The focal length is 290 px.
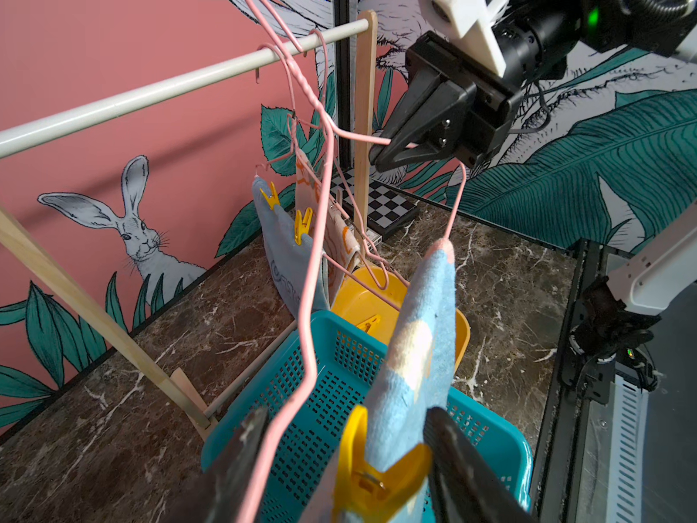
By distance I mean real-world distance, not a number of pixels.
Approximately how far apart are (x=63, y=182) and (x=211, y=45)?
1.149ft

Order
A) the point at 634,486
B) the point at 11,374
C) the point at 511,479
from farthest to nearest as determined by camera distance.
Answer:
the point at 11,374, the point at 634,486, the point at 511,479

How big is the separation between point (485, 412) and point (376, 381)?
14.08 inches

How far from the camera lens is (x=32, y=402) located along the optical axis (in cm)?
52.3

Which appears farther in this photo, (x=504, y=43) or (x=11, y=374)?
(x=11, y=374)

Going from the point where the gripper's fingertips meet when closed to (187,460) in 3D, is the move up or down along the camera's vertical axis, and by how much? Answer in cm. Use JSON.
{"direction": "down", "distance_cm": 24.3}

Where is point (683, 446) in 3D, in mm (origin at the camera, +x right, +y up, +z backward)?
(516, -268, -467)

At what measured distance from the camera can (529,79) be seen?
248mm

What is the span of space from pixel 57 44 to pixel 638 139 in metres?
1.013

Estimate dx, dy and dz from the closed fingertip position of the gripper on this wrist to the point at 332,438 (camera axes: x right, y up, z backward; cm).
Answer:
(-2.6, -21.8, -37.9)

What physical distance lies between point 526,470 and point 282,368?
1.129 feet

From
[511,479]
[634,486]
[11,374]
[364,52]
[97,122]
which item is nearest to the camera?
[97,122]

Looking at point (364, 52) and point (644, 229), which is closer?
point (364, 52)

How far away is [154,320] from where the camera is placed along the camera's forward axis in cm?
61.9

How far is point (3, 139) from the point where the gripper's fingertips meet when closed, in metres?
0.272

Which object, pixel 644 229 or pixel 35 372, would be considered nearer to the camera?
pixel 35 372

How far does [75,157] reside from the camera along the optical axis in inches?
17.61

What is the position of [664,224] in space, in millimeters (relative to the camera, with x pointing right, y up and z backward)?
(697, 77, -656)

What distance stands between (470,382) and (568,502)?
7.24 inches

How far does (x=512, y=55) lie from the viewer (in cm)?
22.9

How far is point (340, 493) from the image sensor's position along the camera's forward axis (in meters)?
0.088

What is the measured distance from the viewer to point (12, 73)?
366 mm

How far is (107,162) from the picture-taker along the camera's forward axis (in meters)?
0.485

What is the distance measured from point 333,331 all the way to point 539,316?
441 millimetres

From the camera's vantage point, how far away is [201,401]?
508 millimetres

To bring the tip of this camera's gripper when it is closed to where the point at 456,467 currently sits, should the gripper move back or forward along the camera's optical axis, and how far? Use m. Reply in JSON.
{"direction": "back", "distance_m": 0.024}

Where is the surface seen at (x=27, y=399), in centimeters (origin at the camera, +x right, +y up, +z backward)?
(-57.2, -23.1, -51.5)
